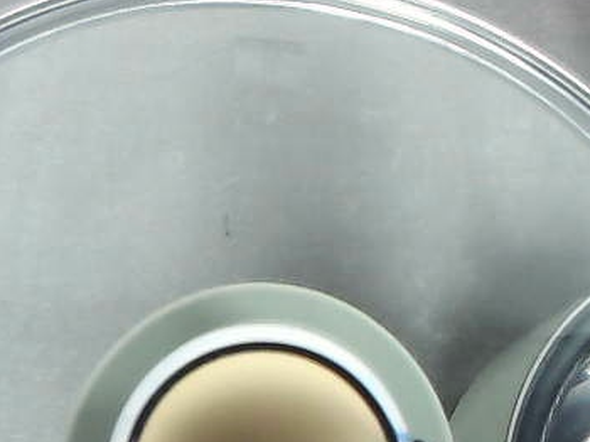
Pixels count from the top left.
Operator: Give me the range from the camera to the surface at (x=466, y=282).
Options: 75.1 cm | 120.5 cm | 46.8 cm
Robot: 46.8 cm
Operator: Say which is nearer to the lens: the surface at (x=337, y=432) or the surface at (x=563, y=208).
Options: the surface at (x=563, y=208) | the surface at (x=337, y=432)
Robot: the surface at (x=337, y=432)
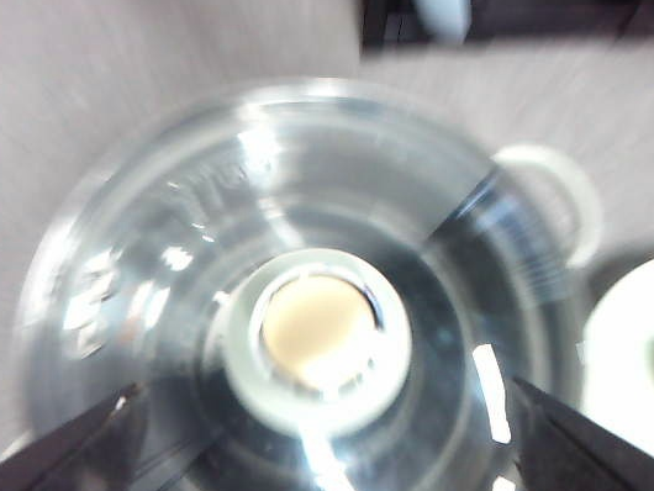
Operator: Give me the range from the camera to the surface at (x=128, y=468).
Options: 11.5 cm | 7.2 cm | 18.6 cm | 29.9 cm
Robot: 11.5 cm
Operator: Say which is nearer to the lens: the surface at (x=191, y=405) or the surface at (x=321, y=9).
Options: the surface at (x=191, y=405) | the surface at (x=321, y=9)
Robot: the surface at (x=191, y=405)
